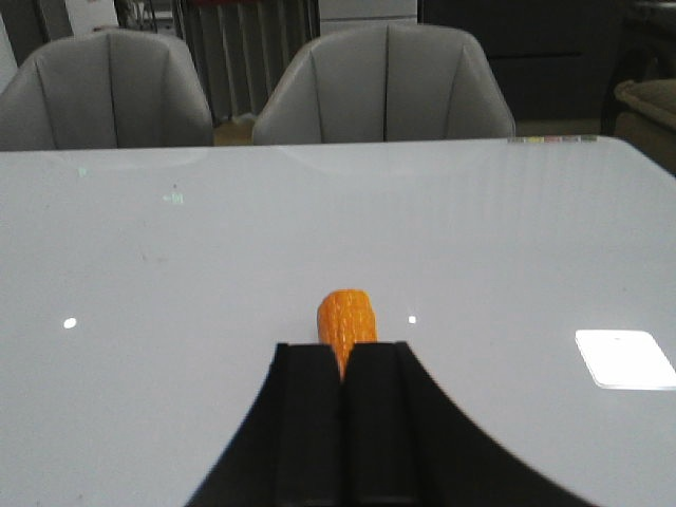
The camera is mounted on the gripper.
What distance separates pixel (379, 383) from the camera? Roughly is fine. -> 10 centimeters.
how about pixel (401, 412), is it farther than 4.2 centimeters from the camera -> Yep.
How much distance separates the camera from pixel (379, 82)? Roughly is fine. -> 105 centimeters.
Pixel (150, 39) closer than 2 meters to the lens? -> Yep.
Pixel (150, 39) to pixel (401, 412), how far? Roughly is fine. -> 125 centimeters.
